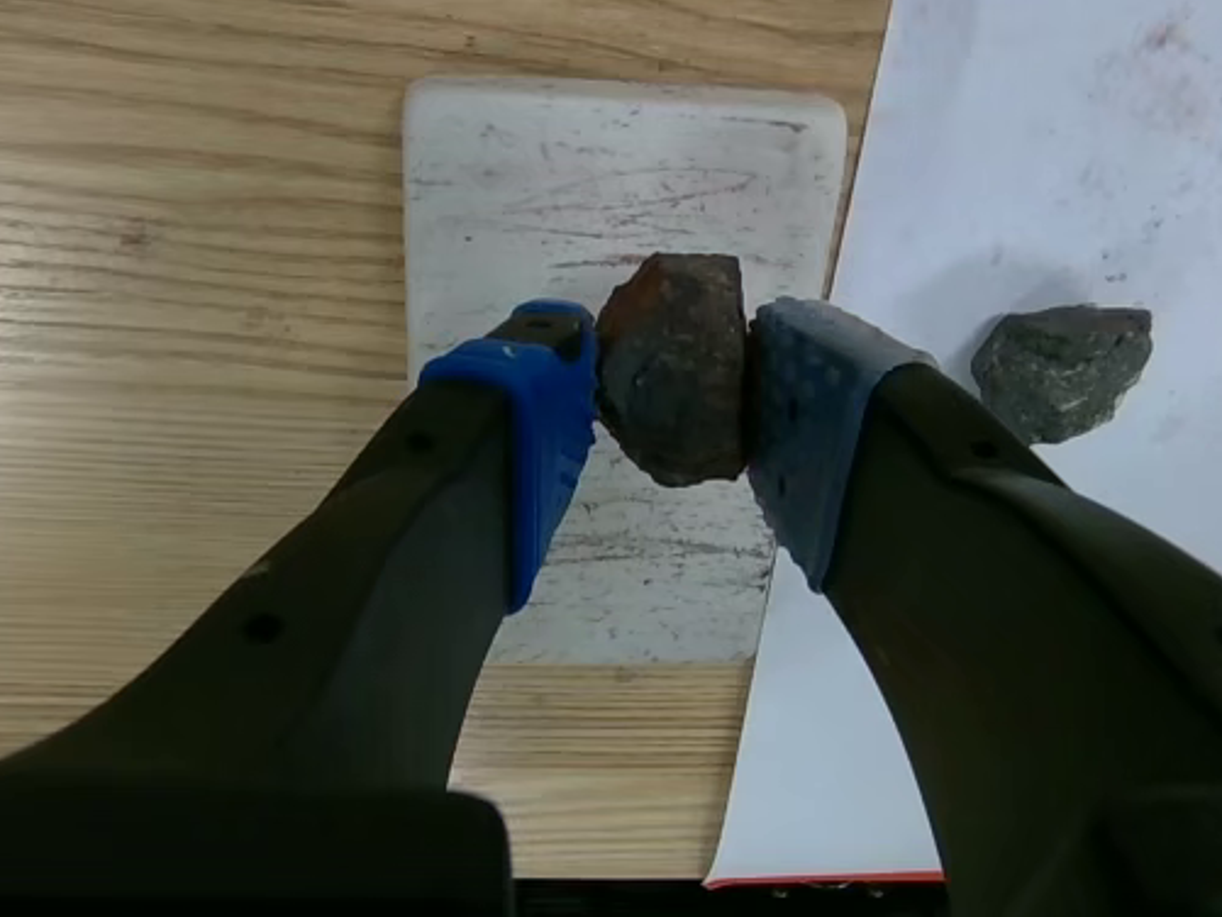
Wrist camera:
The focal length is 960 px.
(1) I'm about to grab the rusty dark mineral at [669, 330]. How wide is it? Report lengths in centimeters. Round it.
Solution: 2 centimetres.
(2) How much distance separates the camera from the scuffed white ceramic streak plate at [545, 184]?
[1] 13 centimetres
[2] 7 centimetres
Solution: 1
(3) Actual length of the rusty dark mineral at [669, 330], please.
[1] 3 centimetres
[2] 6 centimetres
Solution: 1
